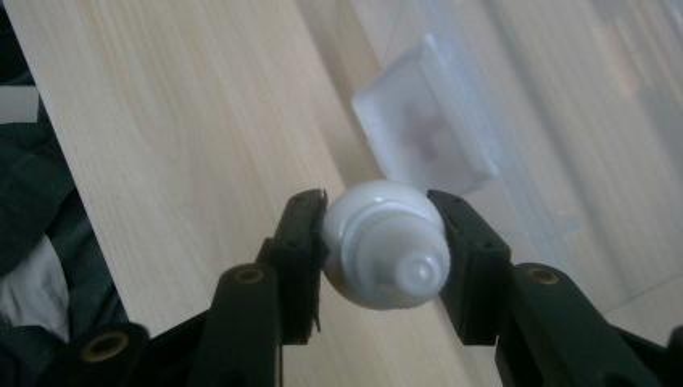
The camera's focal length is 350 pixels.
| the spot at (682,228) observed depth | 0.24 m. |
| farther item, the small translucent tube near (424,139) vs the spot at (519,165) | The spot at (519,165). |
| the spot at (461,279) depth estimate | 0.08 m. |
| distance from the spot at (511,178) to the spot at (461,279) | 0.19 m. |
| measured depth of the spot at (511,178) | 0.24 m. |
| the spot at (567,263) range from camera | 0.24 m. |
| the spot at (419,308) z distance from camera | 0.23 m. |
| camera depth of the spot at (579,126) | 0.24 m. |
